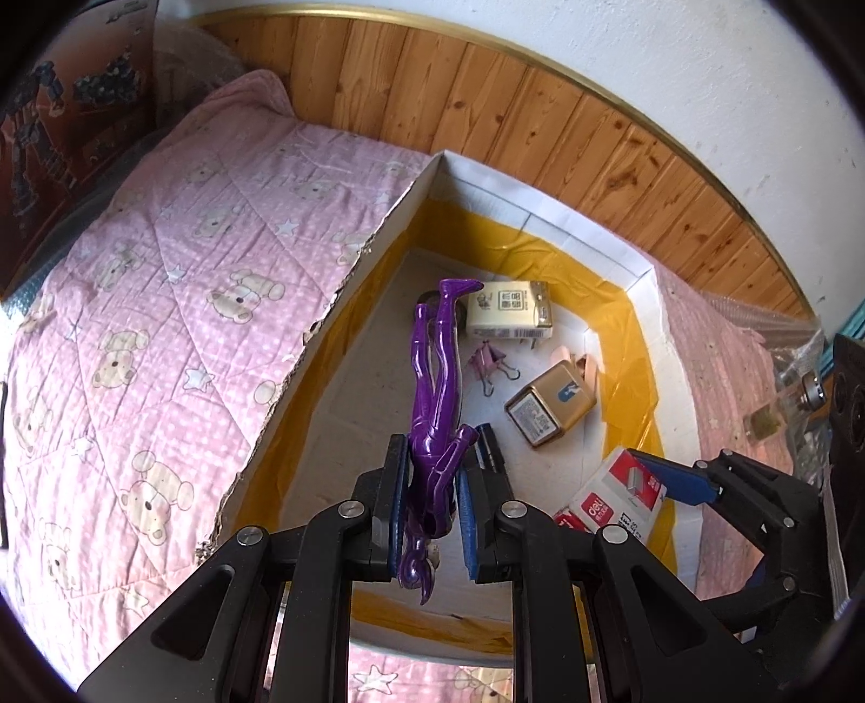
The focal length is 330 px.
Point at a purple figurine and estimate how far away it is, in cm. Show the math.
Location: (439, 443)
Edge pixels: (408, 439), (473, 443)
Span in pixels = √((473 − 408)² + (443 − 439)²) = 65 px
Real span ≈ 2.2 cm
Distance from the camera = focal length × real span ÷ span in pixels = 330 × 2.2 ÷ 65 = 11.2 cm
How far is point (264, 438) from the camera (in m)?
0.100
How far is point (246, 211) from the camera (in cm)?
30.9
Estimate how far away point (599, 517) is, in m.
0.100
